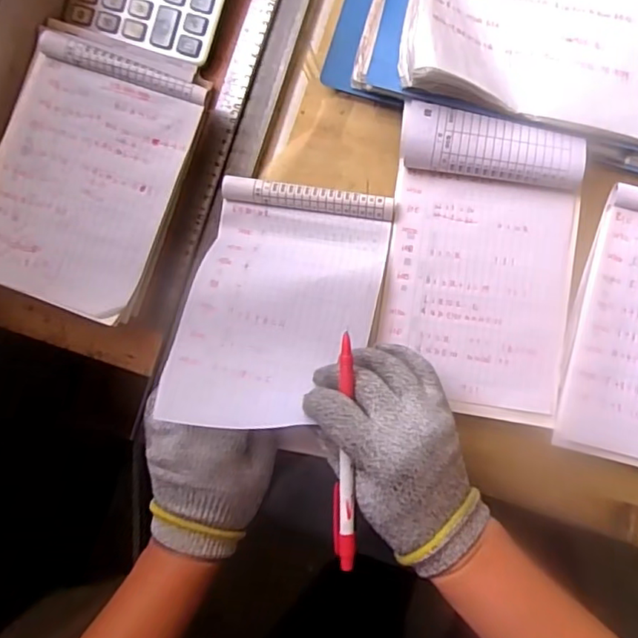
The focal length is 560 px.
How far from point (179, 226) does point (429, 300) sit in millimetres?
216

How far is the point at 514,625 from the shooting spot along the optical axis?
0.341 m

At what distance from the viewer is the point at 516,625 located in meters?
0.340

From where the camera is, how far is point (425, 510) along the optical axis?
34.5cm

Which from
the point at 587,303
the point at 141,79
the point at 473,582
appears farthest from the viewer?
the point at 141,79

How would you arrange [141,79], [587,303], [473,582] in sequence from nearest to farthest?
[473,582] → [587,303] → [141,79]

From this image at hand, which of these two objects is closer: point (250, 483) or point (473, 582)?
point (473, 582)

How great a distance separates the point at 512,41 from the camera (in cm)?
38.4

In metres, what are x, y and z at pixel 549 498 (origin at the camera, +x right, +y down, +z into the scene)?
(0.177, 0.135, 0.429)

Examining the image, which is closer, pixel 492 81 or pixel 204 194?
pixel 492 81

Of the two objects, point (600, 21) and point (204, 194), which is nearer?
point (600, 21)

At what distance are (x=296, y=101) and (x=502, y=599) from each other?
385 millimetres

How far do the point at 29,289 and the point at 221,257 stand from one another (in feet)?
0.514

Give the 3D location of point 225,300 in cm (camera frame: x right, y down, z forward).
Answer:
(-6.5, -1.6, 41.7)

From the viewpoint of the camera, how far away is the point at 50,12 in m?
0.478

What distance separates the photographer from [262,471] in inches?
16.94

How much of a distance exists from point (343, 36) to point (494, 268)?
22.7cm

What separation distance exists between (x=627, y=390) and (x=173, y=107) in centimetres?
41.0

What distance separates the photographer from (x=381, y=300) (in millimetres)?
434

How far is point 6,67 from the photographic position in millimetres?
448

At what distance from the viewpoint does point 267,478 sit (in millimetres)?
434

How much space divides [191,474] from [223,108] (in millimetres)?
288

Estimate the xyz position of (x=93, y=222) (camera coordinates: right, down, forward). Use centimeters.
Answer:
(-17.1, -7.7, 45.2)
